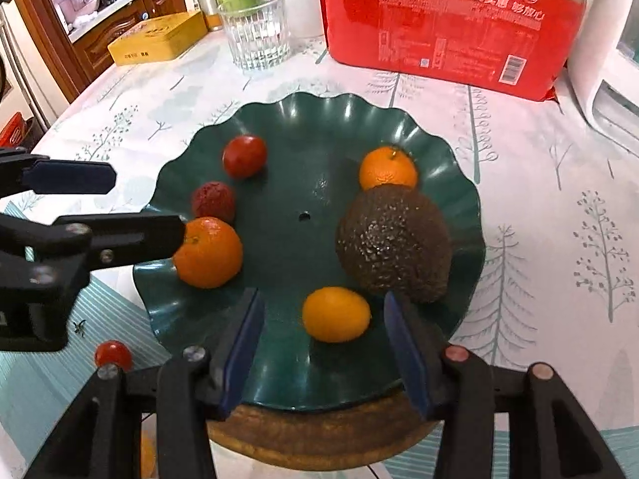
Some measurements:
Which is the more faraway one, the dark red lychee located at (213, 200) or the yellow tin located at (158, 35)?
the yellow tin
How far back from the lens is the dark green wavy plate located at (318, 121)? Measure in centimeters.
25.3 centimeters
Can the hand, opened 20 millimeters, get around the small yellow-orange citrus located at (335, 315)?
no
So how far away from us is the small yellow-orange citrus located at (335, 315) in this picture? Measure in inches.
5.9 inches
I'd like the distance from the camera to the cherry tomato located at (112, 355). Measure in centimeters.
14.9 centimeters
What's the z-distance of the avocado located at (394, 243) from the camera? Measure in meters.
0.145 meters
